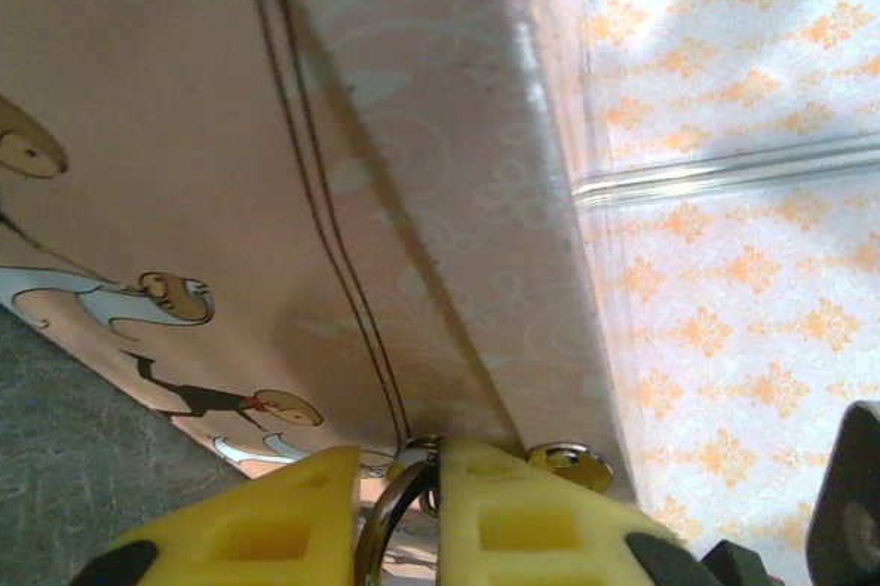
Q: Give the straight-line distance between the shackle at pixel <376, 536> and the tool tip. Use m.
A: 0.016
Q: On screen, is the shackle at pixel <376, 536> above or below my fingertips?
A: below
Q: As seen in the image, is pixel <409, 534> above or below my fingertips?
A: below
